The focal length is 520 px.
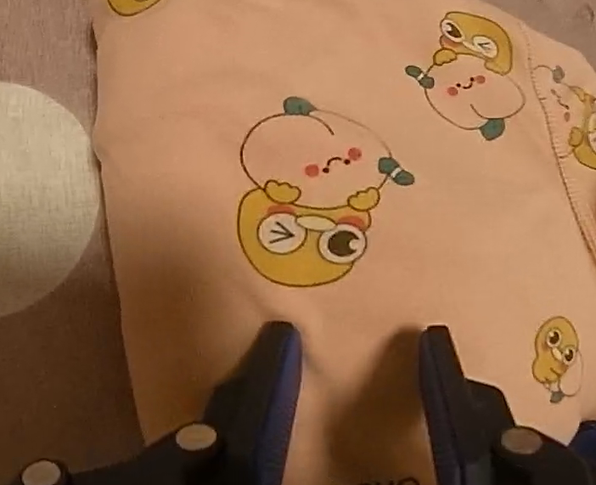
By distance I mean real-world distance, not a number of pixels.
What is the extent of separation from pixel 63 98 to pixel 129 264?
0.169 ft

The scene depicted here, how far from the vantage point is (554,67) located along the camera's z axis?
0.580 ft

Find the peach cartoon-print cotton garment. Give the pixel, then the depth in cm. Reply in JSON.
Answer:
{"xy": [365, 182], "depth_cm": 13.0}

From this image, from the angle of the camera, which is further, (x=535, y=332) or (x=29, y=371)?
(x=535, y=332)

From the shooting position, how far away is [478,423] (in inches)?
3.24

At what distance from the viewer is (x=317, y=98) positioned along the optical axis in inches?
5.24

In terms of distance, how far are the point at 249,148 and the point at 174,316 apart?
0.042 m

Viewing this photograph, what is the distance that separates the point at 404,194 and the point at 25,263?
3.77 inches

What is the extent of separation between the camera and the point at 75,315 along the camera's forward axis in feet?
0.367

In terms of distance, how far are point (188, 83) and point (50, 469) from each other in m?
0.090

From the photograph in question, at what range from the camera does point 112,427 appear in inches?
4.19

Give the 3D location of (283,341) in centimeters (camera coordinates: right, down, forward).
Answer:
(-0.3, 2.0, 10.3)

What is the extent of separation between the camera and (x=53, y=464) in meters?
0.074

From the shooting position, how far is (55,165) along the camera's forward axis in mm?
119

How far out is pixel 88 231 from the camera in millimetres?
118

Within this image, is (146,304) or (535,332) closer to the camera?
(146,304)

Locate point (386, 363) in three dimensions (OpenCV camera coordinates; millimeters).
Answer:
(20, 29, 119)
